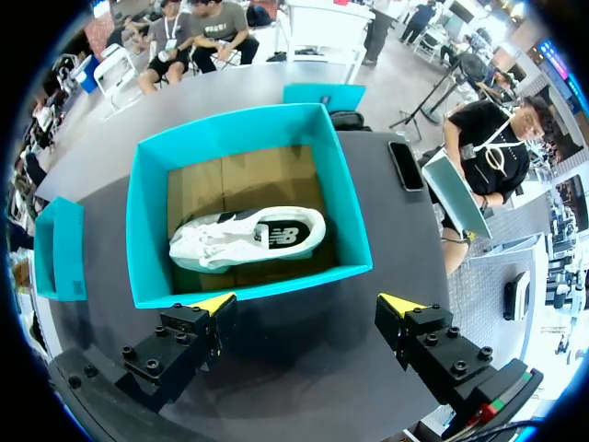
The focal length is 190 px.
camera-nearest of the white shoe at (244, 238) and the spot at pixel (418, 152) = the white shoe at (244, 238)
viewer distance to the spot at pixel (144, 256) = 9.8in
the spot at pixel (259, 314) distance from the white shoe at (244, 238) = 6.8in
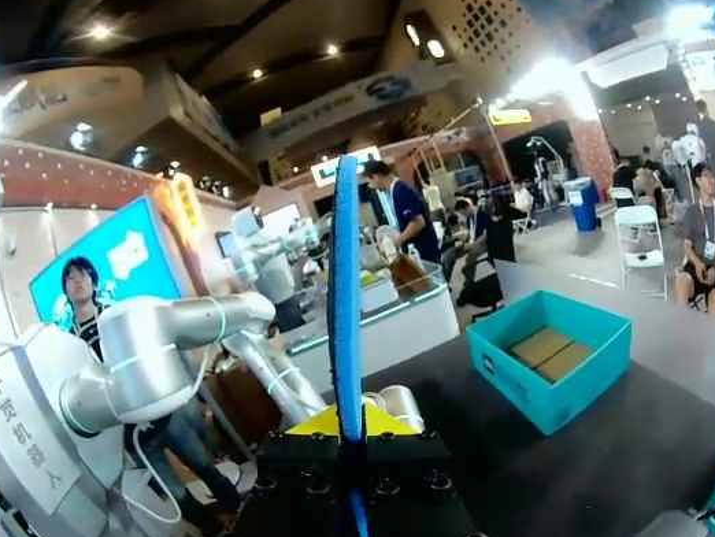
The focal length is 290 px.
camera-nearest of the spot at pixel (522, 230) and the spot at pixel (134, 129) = the spot at pixel (134, 129)
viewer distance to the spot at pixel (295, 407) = 22.9in
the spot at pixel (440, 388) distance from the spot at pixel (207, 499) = 69.0in
